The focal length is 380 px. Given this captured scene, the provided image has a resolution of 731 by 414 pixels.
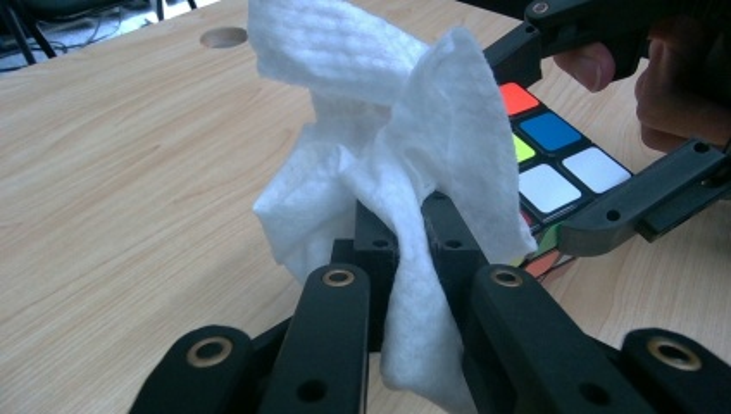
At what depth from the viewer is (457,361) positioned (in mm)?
74

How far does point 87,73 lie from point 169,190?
7.46 inches

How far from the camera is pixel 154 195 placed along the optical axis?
9.40 inches

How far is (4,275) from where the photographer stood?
0.653ft

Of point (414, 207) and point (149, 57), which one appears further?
point (149, 57)

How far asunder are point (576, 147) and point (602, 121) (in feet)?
0.77

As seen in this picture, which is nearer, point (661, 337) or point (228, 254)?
point (661, 337)

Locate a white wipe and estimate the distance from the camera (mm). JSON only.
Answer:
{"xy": [406, 145], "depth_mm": 92}

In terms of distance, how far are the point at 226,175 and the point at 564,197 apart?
0.21 metres

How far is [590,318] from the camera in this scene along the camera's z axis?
190mm

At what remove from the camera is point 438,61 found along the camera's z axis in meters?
0.08

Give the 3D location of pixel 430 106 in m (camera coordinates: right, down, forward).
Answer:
(0.015, -0.024, 0.087)

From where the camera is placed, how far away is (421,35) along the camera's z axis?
39.6cm

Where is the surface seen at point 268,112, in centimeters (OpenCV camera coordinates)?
(-7.8, -7.6, 30.0)

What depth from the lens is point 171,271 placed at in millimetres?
202

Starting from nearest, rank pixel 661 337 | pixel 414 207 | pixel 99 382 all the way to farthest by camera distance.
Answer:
pixel 661 337 → pixel 414 207 → pixel 99 382

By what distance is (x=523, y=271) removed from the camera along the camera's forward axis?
7.2 centimetres

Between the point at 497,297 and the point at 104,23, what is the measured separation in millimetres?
2150
